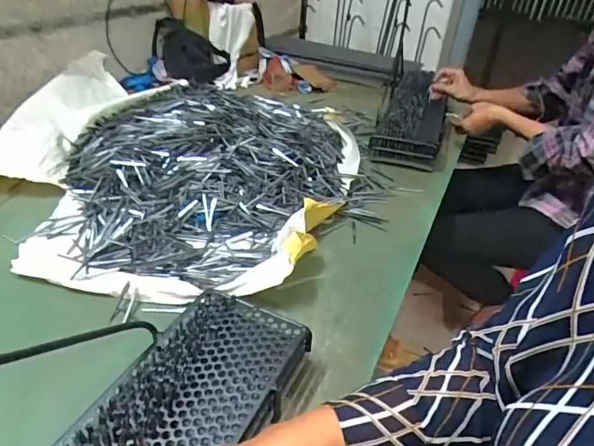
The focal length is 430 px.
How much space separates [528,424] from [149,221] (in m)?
0.611

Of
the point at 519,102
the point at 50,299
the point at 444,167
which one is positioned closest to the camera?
the point at 50,299

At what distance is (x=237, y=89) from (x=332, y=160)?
2.319ft

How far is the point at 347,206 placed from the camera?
2.755 ft

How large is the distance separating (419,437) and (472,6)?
2684mm

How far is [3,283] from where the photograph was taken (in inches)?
24.71

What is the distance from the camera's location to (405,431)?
1.047ft

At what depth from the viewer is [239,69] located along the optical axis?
152.5 centimetres

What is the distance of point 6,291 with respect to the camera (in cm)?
62.2

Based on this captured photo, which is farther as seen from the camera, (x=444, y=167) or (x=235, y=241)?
(x=444, y=167)

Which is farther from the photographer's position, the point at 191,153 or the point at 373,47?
the point at 373,47

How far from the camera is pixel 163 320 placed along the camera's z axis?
0.594 m

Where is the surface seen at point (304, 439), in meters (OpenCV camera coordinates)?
(0.005, 0.149, 0.294)

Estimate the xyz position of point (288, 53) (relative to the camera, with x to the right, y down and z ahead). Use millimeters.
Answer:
(-35, -658, 1649)

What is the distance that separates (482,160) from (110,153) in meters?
2.066

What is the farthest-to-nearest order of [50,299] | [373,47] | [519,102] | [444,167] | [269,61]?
1. [373,47]
2. [269,61]
3. [519,102]
4. [444,167]
5. [50,299]

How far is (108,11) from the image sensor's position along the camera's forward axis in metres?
1.268

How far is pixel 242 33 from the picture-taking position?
1.436 metres

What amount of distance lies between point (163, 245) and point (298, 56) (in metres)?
1.214

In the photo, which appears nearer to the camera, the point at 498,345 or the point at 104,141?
the point at 498,345

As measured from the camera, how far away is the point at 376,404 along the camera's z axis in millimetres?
323

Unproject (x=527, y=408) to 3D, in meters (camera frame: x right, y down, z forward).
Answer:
(0.142, 0.115, 0.268)

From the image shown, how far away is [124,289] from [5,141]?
496 mm
